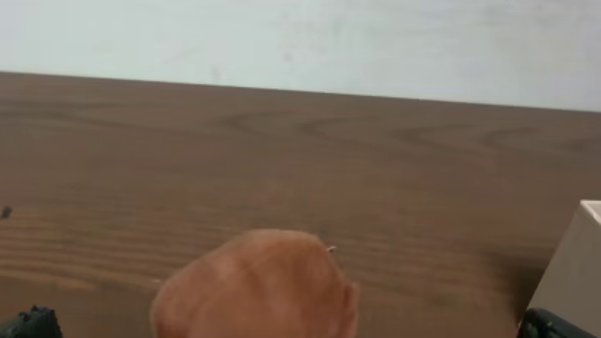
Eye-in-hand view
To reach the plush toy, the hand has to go left.
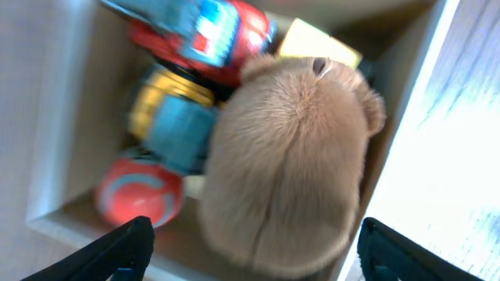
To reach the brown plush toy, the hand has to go right.
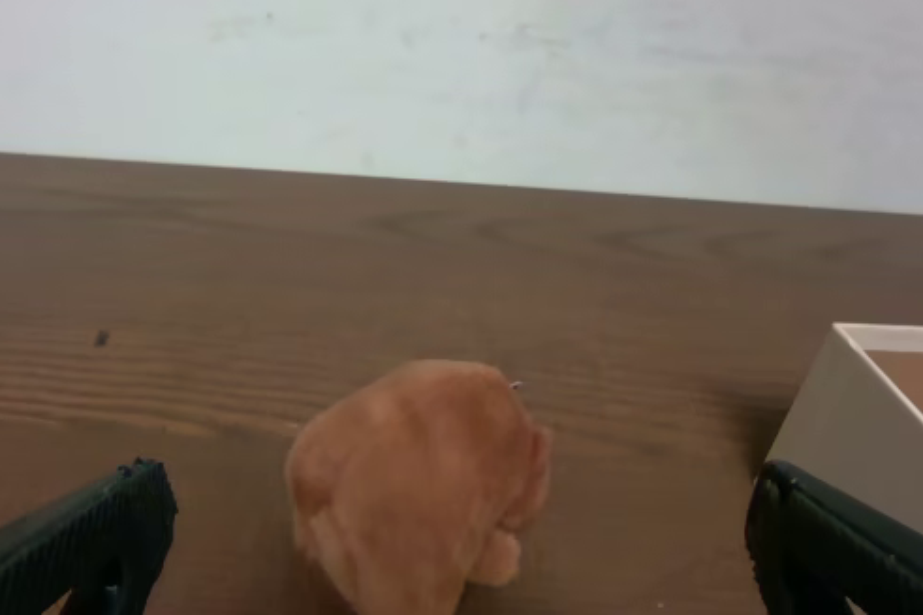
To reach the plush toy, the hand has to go left.
